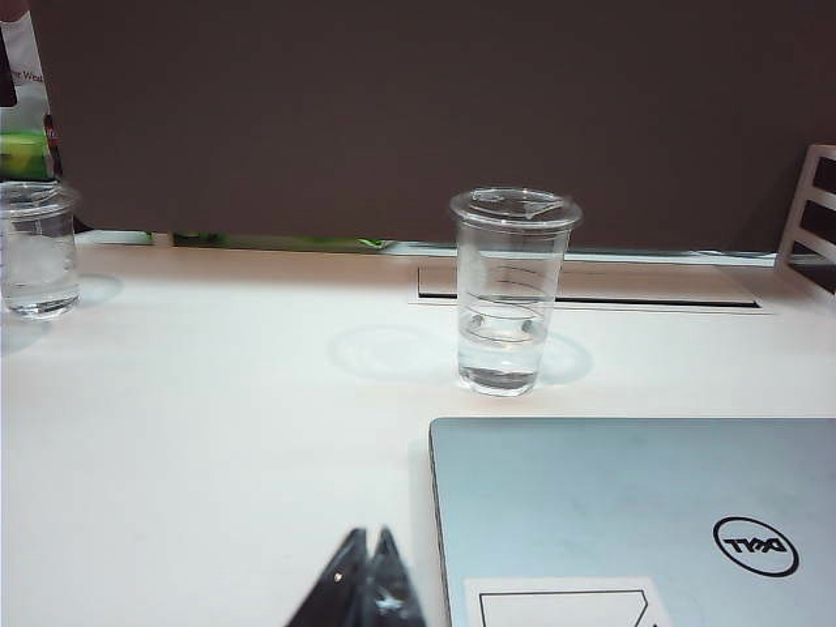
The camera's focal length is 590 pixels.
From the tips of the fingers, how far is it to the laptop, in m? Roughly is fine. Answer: About 0.28 m.
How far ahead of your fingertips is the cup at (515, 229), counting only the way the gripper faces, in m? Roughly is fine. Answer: About 0.31 m.
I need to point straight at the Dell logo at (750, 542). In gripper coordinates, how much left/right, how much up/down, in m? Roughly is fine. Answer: Right: 0.17 m; down: 0.17 m.
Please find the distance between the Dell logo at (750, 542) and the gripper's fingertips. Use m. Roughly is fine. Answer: About 0.29 m.
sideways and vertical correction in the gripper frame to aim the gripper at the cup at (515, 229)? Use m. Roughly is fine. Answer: Right: 0.06 m; down: 0.06 m.
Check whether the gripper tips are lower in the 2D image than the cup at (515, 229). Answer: Yes.
